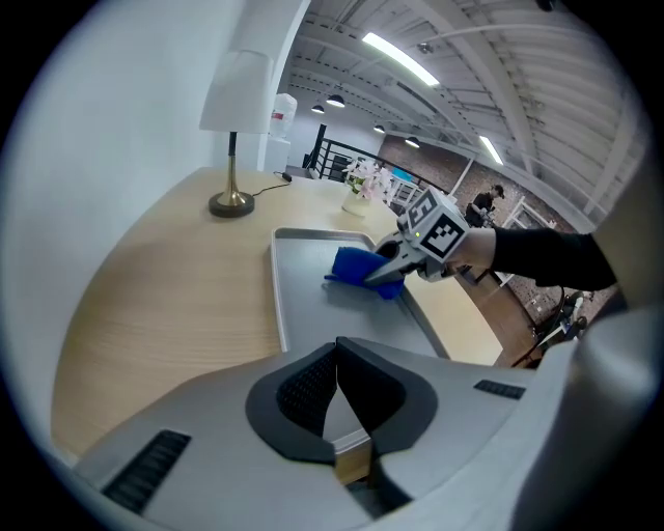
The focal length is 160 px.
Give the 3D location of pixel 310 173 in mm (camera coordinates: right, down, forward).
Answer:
(-605, -2284, 3694)

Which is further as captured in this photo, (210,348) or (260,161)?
(260,161)

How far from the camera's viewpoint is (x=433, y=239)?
0.646 ft

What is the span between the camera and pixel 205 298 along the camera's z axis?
20.3cm

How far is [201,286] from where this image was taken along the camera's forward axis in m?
0.213

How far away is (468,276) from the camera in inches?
100.10

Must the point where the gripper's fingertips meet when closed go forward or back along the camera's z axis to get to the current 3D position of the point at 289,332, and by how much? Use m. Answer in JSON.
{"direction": "forward", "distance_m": 0.094}

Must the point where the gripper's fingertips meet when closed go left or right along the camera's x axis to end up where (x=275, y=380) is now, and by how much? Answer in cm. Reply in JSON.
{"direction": "left", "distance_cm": 3.4}

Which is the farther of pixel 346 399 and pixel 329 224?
pixel 329 224

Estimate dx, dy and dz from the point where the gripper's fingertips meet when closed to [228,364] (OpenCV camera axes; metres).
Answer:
(-0.141, 0.077, 0.045)

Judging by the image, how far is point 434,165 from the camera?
4.551 metres

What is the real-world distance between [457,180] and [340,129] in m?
4.561

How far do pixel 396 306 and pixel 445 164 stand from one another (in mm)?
6451

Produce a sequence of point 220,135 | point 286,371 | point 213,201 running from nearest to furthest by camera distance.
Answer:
point 286,371 → point 213,201 → point 220,135

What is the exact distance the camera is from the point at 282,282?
262mm

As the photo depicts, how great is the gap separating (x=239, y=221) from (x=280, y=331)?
31.5 centimetres

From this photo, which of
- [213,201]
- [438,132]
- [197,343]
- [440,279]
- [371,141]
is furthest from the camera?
[371,141]

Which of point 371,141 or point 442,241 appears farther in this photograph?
point 371,141

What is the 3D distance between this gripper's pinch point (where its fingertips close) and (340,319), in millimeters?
141

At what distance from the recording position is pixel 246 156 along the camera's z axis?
2.712 ft

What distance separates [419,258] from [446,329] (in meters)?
0.227

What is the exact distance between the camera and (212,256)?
26.0 centimetres

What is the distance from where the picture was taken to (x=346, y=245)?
400 millimetres

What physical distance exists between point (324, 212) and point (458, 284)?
557 millimetres

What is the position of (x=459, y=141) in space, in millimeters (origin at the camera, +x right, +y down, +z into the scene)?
(4176, -4045, 3588)

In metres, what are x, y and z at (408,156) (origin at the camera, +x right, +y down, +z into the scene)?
(2.996, -4.306, 5.274)

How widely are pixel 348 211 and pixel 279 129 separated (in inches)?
57.82
